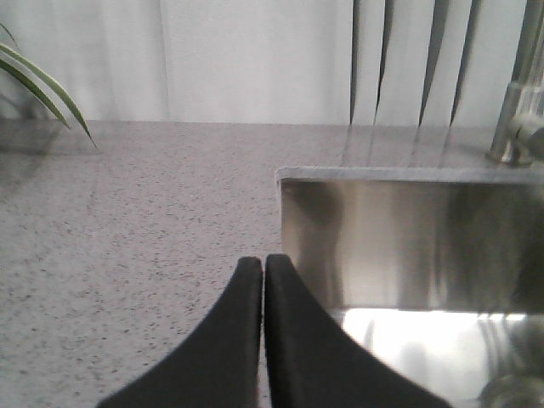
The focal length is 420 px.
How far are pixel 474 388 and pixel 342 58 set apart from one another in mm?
454

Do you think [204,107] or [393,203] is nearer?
[393,203]

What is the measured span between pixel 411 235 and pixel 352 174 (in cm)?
10.8

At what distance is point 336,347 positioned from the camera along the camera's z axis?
0.249 ft

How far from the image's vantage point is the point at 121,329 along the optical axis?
24.9cm

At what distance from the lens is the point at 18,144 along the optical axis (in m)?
0.538

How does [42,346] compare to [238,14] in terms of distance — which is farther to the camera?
[238,14]

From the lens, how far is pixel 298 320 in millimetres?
86

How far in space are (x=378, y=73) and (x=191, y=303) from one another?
48.0 centimetres

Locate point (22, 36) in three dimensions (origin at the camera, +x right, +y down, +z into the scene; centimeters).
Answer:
(-35.0, -22.1, 60.6)

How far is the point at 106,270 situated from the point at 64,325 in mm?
56

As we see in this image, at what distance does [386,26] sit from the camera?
599mm

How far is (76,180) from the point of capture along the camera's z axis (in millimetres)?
446

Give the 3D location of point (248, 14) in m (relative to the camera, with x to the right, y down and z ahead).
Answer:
(-0.020, -0.249, 0.593)

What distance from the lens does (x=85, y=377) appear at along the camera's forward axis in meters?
0.217

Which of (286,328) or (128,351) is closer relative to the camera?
(286,328)

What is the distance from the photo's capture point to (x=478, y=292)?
53.8cm

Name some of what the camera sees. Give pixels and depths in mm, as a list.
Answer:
- plant leaf [36, 89]: 604 mm
